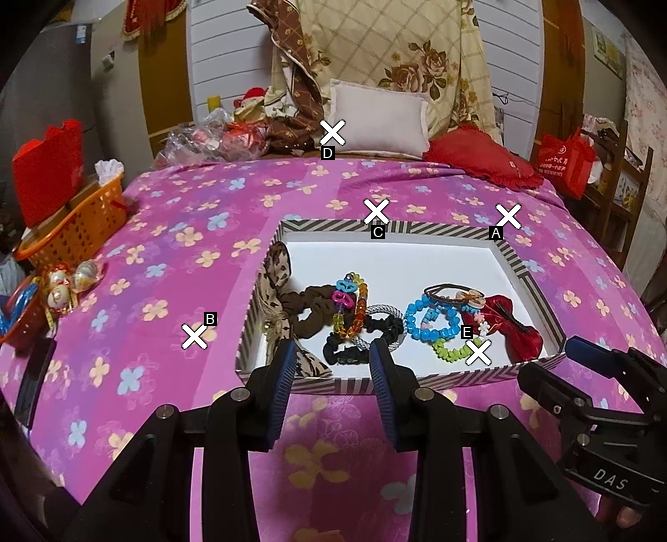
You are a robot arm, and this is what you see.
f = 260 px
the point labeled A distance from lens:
17.9 inches
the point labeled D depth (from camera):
33.1 inches
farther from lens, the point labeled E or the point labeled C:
the point labeled C
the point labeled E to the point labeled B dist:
11.7 inches
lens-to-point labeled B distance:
9.6 inches
